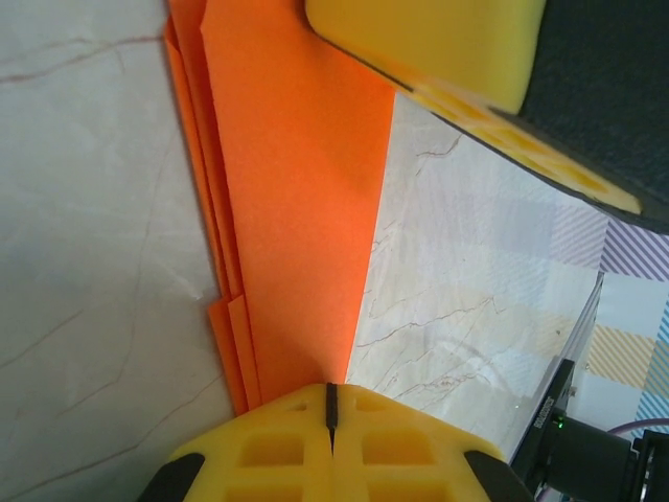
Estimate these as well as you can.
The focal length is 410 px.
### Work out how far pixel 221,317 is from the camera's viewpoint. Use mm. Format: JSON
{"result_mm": 68}

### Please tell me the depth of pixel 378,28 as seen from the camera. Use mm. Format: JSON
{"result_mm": 56}

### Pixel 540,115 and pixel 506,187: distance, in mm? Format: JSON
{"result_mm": 133}

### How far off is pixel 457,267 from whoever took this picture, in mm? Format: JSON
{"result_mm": 146}

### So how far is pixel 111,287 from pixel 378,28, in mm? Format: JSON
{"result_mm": 50}

